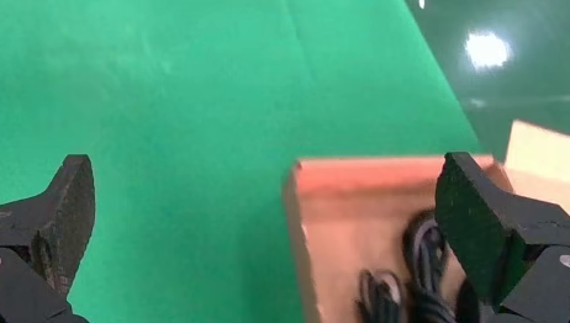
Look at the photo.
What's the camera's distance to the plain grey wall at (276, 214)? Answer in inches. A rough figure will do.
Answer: not visible
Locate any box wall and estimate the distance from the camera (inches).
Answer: (302, 248), 16 inches
